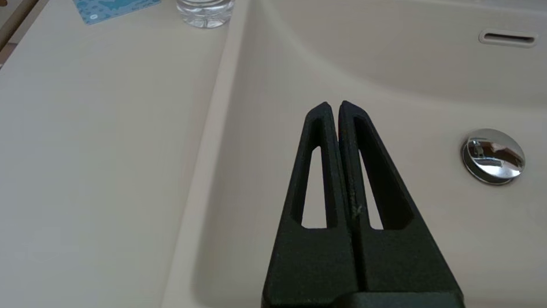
Not the length, the width: how wide is the drain plug in millimeters? Number only.
67

What's the spatial distance between the drain plug and the basin in millimeters? Number only.
157

